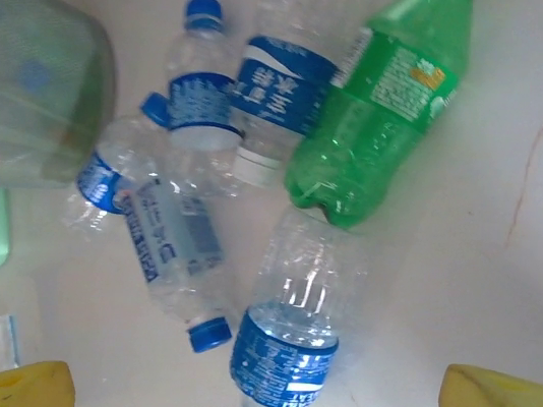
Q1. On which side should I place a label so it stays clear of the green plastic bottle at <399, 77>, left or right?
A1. Left

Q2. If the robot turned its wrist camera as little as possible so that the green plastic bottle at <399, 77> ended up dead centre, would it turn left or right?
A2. Right

